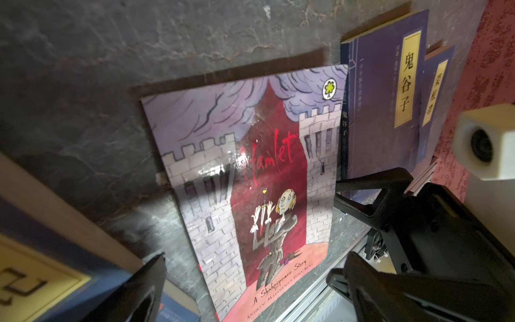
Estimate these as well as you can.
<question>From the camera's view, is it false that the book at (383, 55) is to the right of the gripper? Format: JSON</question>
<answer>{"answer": "no"}</answer>
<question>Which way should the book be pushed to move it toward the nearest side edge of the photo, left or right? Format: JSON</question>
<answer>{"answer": "right"}</answer>
